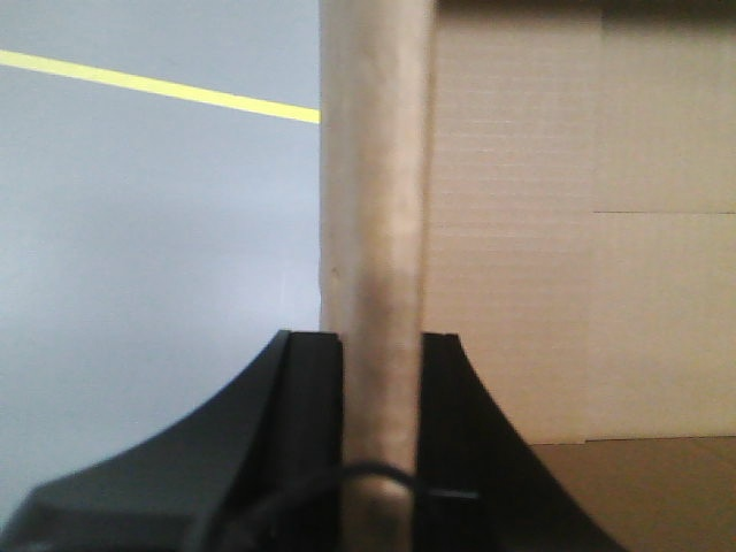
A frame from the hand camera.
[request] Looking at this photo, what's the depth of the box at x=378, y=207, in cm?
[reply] 8.4cm
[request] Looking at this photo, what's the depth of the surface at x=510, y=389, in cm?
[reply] 31.2cm
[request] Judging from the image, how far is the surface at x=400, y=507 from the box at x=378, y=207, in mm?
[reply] 44mm
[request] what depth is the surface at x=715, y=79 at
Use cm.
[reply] 32.7cm
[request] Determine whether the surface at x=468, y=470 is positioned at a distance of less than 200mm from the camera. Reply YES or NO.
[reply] YES
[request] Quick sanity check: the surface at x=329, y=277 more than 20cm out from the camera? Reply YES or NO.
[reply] NO
